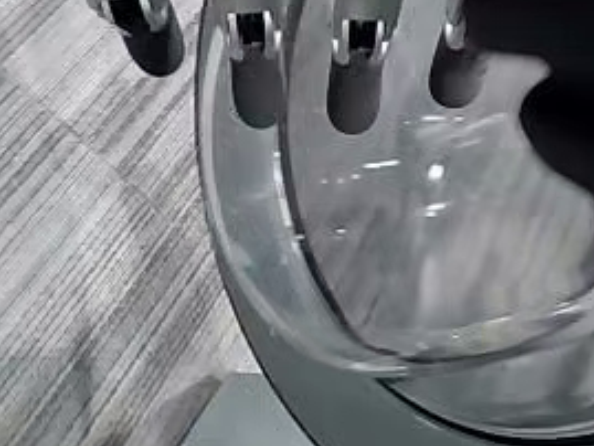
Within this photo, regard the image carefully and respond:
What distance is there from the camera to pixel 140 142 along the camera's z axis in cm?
69.7

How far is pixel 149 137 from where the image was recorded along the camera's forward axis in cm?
70.4

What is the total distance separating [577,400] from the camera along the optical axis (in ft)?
0.994

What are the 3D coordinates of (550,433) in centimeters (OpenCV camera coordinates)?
(11.8, 9.8, 31.4)

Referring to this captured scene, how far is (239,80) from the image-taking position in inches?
7.07

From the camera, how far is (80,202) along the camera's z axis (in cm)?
65.7

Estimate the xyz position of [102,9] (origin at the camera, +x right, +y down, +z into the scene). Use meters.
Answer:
(-0.039, -0.043, 0.140)

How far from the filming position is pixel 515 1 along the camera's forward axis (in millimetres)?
64

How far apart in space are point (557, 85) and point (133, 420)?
0.664m

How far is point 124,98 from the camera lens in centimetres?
69.1

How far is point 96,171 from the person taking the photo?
0.668m

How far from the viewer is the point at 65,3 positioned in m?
0.664

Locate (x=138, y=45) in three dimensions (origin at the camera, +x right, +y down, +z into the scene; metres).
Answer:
(-0.036, -0.040, 0.157)
